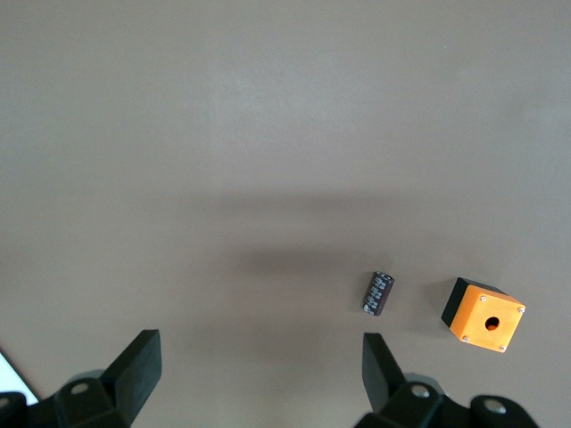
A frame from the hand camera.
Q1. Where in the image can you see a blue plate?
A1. This image doesn't seem to have a blue plate in it.

Q2. Where in the image can you see the orange box?
A2. (485, 316)

